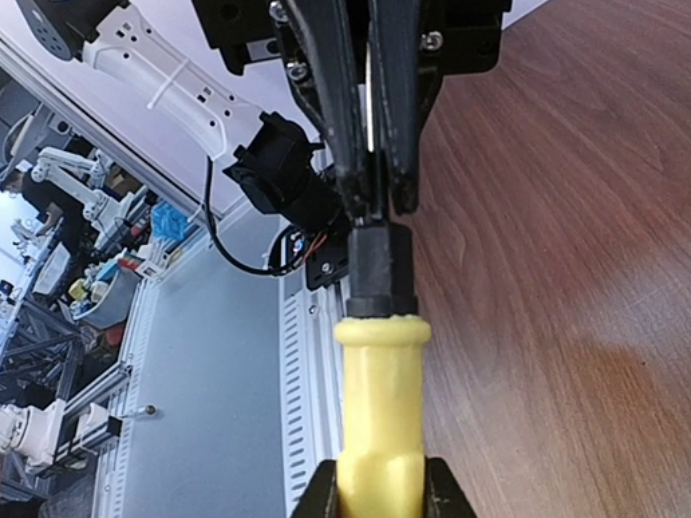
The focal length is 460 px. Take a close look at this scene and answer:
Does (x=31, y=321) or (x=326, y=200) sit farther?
(x=31, y=321)

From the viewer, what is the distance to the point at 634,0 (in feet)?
1.293

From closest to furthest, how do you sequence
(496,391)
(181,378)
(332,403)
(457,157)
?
(496,391), (332,403), (457,157), (181,378)

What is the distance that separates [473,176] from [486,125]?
0.237 ft

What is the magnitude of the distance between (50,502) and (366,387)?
1.003 metres

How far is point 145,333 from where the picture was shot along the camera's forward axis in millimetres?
762

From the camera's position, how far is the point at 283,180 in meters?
0.454

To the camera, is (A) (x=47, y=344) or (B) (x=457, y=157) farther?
(A) (x=47, y=344)

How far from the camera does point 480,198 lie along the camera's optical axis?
1.329 ft

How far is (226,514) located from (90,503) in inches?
15.51

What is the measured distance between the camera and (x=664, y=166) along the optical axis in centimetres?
28.6

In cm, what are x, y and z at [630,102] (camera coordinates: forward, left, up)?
(33.7, -25.6, 14.0)

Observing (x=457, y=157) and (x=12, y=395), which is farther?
(x=12, y=395)

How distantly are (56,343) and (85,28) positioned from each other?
350.9 cm

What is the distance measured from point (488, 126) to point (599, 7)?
0.224 m

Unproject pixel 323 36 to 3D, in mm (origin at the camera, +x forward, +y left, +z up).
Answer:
(81, 5, 43)

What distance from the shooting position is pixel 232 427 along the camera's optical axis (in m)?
0.460

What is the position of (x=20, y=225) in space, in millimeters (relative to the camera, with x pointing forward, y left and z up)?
(3104, 2696, 239)

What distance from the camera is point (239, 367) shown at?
1.674ft

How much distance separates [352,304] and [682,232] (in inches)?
11.31

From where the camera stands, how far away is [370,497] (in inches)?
2.97

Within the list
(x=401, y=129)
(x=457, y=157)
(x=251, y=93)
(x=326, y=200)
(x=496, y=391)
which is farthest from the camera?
(x=251, y=93)

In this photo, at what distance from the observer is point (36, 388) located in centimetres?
285.7
